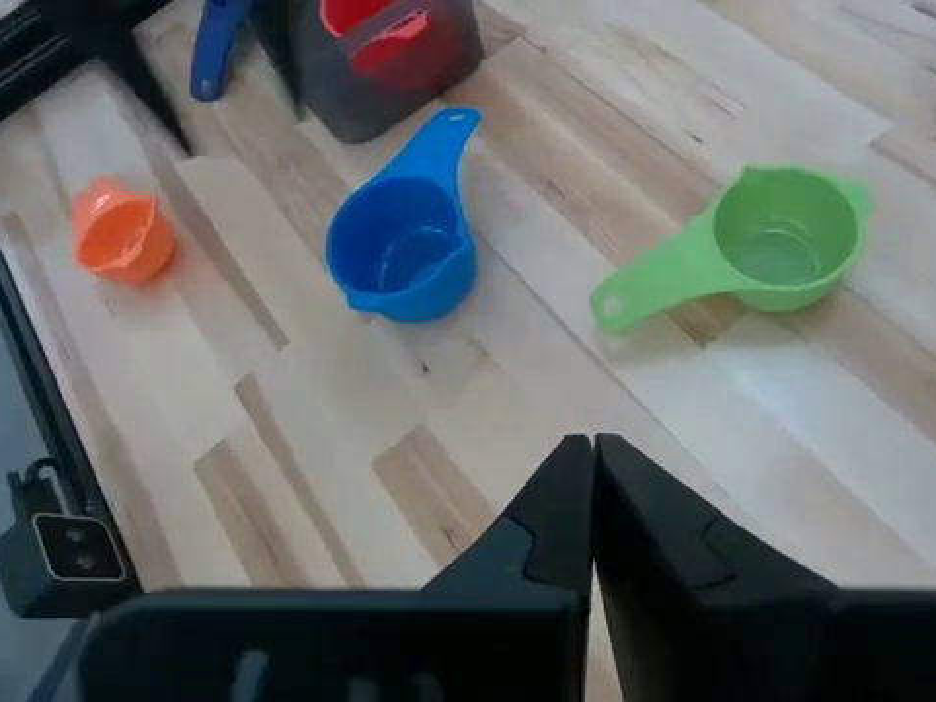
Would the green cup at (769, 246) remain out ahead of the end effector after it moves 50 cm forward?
no
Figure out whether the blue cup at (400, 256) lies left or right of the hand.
left
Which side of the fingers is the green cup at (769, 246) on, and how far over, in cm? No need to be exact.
12 to the right
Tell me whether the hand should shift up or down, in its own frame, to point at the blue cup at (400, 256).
down
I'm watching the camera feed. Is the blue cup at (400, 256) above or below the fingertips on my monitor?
above
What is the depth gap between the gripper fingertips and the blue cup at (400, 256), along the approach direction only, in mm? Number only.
294
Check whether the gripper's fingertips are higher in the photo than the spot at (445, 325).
no
